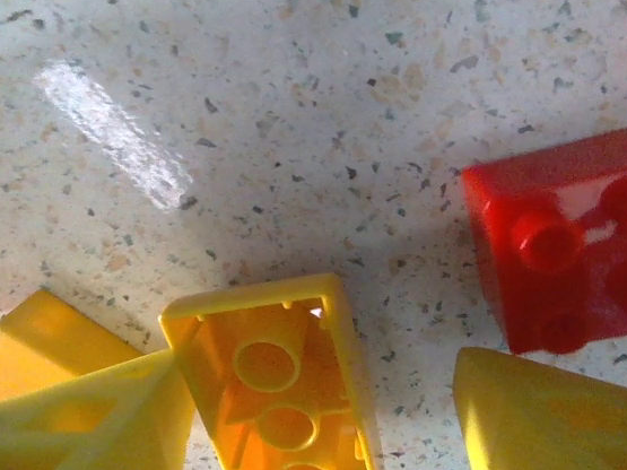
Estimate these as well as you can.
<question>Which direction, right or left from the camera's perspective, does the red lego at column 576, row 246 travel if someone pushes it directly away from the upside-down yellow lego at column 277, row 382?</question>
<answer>Right</answer>
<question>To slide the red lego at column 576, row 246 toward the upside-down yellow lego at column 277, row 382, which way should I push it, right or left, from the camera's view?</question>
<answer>Left</answer>
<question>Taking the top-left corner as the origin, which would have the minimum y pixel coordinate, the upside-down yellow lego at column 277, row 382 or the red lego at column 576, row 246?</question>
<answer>The red lego</answer>
